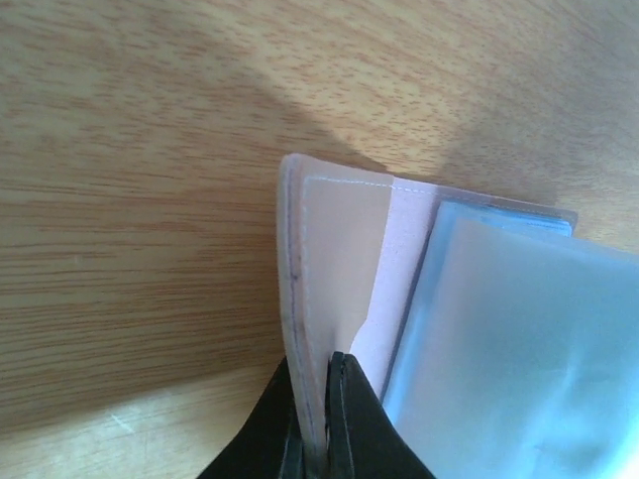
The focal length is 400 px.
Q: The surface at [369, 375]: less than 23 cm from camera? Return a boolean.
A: True
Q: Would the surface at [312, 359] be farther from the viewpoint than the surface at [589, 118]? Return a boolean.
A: False
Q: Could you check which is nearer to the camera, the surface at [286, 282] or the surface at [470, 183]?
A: The surface at [286, 282]
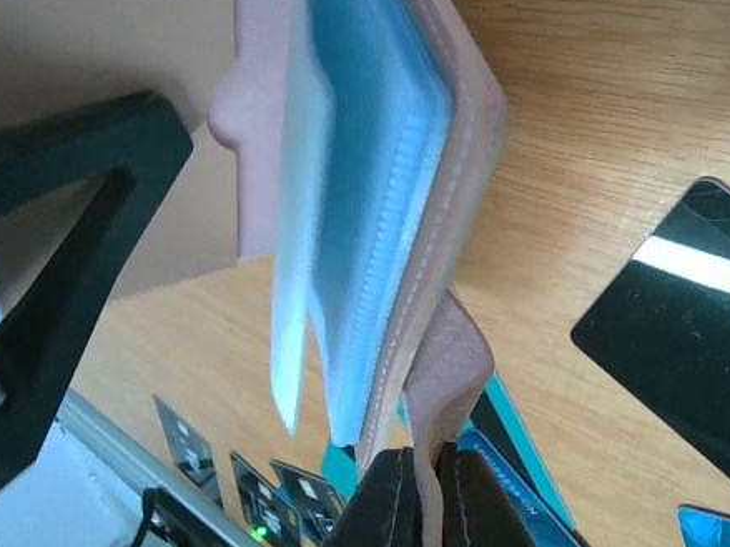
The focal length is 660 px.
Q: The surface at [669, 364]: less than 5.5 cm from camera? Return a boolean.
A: False
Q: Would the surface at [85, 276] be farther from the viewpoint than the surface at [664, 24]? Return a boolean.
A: True
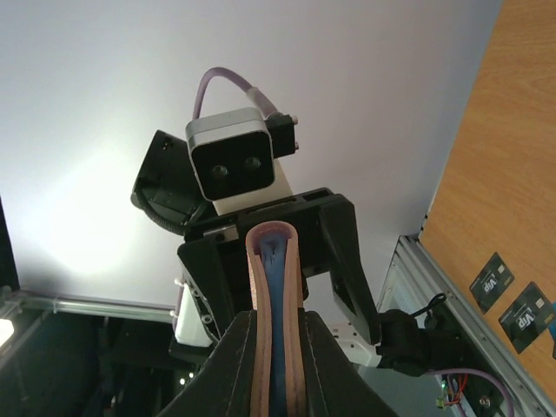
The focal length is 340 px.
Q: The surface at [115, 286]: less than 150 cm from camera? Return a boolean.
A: True
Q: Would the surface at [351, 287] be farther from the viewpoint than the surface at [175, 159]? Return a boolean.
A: False
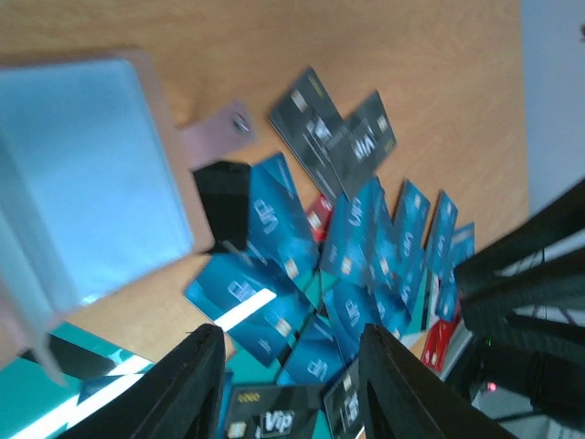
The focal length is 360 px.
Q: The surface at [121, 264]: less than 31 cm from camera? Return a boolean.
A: True
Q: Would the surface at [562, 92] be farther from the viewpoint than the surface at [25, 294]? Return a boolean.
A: True
